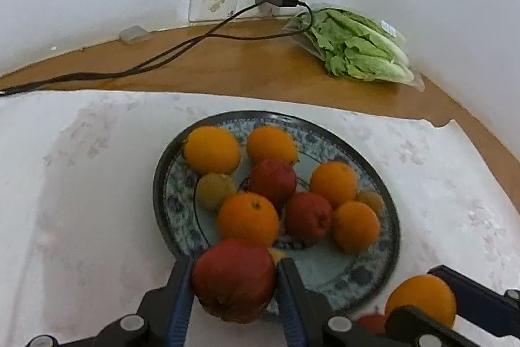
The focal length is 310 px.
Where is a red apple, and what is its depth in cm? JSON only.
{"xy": [233, 279], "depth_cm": 10.2}
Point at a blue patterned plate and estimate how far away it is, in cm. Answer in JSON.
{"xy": [387, 260], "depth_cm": 18.1}
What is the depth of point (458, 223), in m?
0.241
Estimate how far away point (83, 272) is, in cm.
15.4
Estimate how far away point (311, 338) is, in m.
0.073
